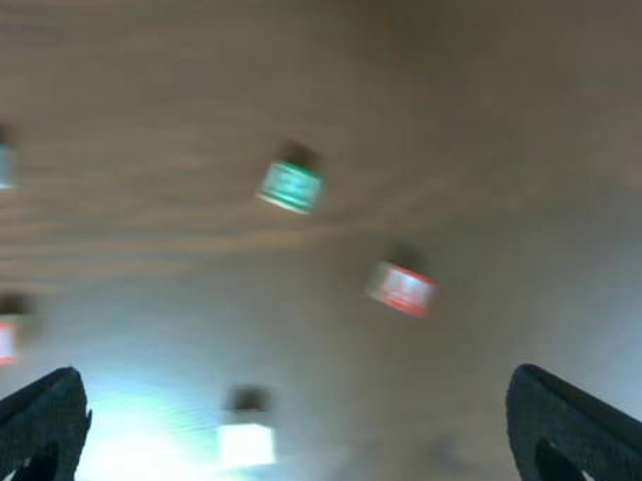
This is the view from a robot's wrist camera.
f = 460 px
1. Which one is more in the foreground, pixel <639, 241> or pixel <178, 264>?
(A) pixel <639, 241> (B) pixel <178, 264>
B
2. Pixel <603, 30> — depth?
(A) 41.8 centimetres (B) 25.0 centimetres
A
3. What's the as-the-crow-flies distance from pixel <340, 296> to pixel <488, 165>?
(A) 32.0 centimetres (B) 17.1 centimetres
B
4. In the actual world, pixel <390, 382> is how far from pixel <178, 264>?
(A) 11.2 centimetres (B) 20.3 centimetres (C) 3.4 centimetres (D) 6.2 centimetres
B
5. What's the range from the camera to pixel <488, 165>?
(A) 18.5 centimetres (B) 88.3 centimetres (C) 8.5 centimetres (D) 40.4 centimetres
D
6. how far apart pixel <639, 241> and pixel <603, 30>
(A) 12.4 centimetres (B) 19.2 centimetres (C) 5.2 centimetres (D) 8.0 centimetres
B
